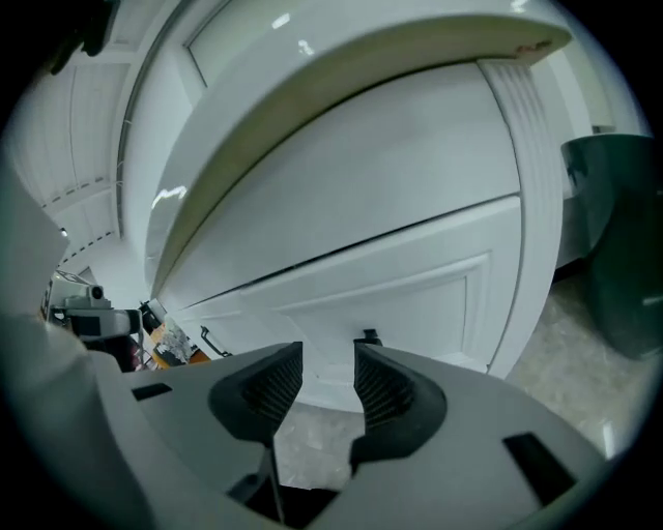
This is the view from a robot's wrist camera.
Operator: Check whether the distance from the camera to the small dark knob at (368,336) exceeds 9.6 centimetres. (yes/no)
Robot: yes
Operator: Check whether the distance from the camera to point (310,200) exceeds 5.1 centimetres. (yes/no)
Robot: yes
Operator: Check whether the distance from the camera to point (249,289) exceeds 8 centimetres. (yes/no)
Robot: yes
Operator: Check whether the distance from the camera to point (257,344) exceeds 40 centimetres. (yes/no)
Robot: no
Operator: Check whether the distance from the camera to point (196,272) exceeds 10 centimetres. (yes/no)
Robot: yes
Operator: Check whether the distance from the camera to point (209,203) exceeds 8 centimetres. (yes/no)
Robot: yes
